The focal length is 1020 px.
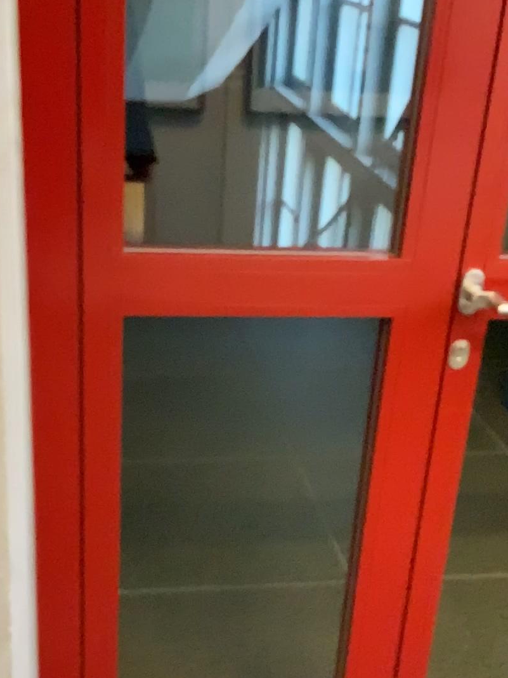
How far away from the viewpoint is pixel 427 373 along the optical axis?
159 cm

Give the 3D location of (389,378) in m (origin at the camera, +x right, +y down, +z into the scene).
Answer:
(0.21, 0.06, 1.60)

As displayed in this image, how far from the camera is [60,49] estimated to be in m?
1.31

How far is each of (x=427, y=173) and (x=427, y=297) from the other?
0.60ft

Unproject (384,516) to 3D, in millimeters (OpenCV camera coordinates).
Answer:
(214, 291, 1654)

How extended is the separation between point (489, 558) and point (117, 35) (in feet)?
6.35

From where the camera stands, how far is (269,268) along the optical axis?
147cm

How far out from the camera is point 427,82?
1.42 metres

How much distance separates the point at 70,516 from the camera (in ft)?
5.20

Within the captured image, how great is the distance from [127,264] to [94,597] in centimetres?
59

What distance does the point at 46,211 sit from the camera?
1.38 meters

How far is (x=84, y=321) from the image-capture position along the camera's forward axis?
4.77ft

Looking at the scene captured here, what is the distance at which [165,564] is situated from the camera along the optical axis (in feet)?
8.64

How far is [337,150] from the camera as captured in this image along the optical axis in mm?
4272

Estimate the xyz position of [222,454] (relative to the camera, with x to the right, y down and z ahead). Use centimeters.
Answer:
(-10, 37, 322)
